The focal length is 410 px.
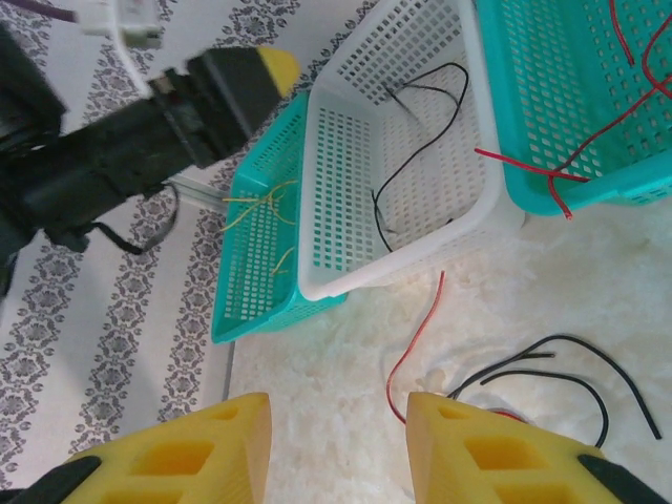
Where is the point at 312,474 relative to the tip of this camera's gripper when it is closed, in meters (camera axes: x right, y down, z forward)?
(-0.031, 0.245, 0.435)

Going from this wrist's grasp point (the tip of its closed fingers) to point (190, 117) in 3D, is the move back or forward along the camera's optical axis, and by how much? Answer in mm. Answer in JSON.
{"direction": "forward", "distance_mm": 165}

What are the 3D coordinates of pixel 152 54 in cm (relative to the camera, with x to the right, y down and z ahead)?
(-28.4, -31.3, 63.3)

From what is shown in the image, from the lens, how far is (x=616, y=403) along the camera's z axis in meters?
0.283

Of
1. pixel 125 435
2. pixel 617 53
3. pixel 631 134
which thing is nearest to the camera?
pixel 631 134

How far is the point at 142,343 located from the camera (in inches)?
31.85

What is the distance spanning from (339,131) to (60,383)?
63.8cm

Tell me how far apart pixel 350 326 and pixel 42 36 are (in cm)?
62.5

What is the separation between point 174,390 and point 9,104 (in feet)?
2.291

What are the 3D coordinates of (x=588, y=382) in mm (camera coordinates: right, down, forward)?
(185, 93, 300)

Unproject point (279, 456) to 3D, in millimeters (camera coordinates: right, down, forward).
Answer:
(-82, 292, 600)

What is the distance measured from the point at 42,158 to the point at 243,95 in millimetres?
130

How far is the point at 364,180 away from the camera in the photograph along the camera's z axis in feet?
1.861

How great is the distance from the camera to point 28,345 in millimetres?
698

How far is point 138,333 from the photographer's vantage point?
2.655 ft

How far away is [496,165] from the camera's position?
0.289 m

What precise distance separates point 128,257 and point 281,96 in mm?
692

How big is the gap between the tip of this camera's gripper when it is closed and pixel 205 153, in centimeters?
22.1

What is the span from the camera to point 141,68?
65.8 centimetres

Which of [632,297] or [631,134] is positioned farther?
[631,134]

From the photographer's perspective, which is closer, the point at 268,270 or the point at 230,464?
the point at 230,464

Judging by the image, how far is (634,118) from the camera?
12.60 inches

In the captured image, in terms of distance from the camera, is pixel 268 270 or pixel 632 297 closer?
pixel 632 297

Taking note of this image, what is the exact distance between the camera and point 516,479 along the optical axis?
0.059 metres

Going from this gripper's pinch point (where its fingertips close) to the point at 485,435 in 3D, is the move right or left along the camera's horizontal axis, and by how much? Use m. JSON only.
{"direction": "right", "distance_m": 0.025}

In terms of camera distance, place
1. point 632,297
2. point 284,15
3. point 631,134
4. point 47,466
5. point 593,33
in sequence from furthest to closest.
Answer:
1. point 47,466
2. point 284,15
3. point 593,33
4. point 631,134
5. point 632,297

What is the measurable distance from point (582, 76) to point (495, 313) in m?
0.223
